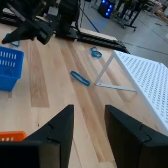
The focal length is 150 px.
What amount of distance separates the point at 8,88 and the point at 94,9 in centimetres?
500.6

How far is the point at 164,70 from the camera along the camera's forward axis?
502mm

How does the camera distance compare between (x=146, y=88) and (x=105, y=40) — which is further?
(x=105, y=40)

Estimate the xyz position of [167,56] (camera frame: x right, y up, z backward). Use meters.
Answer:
(2.190, 0.732, -4.113)

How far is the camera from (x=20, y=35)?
13.35 inches

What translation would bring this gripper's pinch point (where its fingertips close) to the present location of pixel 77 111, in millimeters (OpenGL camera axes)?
(-22, -56, -301)

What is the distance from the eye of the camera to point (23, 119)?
0.328 m

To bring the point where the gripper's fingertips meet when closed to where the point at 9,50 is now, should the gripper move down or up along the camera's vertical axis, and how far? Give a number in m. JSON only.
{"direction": "up", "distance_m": 0.109}

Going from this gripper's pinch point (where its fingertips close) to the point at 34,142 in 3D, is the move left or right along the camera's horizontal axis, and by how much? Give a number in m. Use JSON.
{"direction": "left", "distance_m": 0.017}

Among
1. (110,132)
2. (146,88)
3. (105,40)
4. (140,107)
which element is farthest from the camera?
(105,40)

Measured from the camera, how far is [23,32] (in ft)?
1.113

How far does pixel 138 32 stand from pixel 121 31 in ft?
3.160

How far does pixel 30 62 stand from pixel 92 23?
11.620 feet

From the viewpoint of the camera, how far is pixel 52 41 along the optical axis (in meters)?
0.635

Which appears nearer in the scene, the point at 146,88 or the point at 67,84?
the point at 146,88

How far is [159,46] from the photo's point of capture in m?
4.494

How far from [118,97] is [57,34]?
38.5 centimetres

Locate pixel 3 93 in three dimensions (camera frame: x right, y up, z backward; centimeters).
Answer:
(-19.3, -2.3, -35.2)

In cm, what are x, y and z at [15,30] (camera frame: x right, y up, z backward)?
(-15.1, 11.8, -32.7)

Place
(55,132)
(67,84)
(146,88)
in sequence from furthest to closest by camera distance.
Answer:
(67,84) > (146,88) > (55,132)

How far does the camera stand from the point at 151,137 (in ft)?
0.204

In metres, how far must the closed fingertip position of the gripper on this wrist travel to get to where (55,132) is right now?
0.047

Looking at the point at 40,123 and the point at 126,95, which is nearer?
the point at 40,123

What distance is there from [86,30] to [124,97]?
0.493 meters

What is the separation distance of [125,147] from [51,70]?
44.7cm

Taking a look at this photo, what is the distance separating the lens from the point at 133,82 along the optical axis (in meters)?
0.367

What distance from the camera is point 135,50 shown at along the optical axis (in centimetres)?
347.7
